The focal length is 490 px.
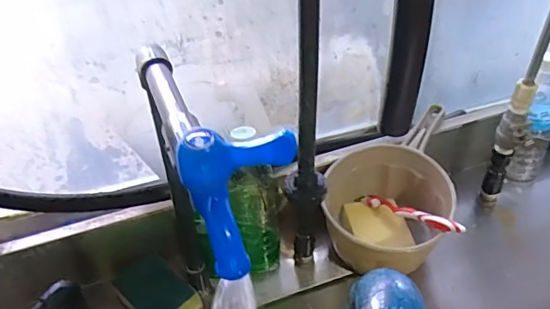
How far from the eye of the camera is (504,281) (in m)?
0.665

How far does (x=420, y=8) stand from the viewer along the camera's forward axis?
0.827 feet

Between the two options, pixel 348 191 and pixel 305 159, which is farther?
pixel 348 191

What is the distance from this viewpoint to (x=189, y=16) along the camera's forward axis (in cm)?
64.3

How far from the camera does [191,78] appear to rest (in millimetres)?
691

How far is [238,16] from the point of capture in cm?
67.0

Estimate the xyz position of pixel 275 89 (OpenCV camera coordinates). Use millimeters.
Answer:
(1, -101, 761)

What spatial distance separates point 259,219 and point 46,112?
322 millimetres

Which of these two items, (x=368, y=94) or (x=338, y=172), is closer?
(x=338, y=172)

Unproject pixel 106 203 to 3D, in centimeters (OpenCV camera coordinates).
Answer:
(-21.4, 6.3, 62.1)

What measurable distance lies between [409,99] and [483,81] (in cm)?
64.2

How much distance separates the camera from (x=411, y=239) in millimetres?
662

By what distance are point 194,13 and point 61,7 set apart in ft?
0.530

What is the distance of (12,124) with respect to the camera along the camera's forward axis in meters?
0.655

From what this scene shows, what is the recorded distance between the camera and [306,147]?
1.809 feet

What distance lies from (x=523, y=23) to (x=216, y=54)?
1.698 ft

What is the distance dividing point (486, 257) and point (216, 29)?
0.500m

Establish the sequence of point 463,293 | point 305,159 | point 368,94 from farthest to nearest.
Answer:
1. point 368,94
2. point 463,293
3. point 305,159

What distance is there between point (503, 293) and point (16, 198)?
631mm

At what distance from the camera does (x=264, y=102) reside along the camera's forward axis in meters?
0.764

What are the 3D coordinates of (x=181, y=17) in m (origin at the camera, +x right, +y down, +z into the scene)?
(-0.122, -0.179, 0.639)

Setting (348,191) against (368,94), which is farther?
(368,94)

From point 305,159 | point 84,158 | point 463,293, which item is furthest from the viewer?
point 84,158
